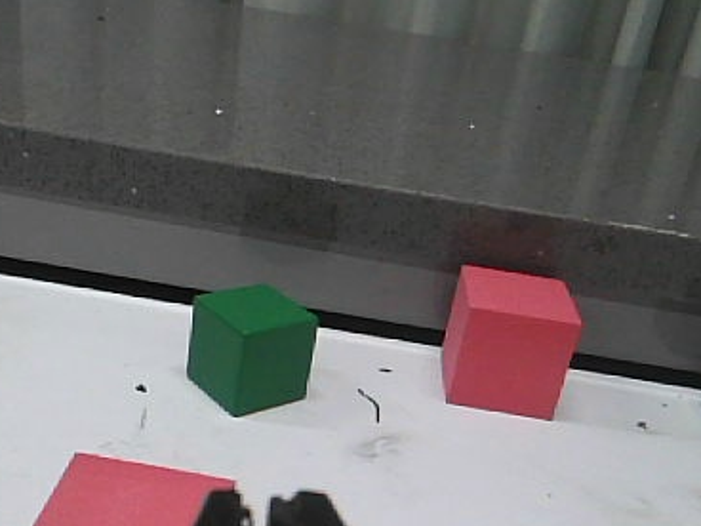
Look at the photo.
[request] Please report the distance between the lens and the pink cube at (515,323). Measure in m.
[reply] 0.493 m from the camera.
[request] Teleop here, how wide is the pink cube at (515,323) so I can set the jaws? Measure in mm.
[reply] Just about 69 mm.
